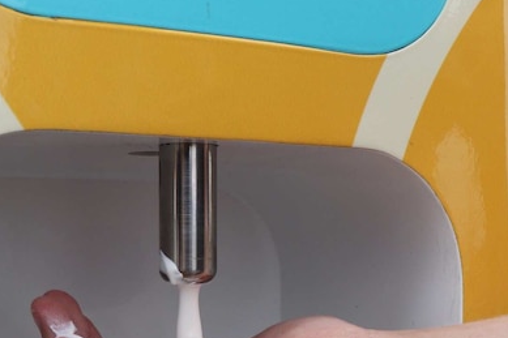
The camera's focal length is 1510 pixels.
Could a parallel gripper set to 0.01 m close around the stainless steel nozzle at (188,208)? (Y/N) N
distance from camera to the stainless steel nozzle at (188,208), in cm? 76.9 cm
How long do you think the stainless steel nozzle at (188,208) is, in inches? 2.9 in
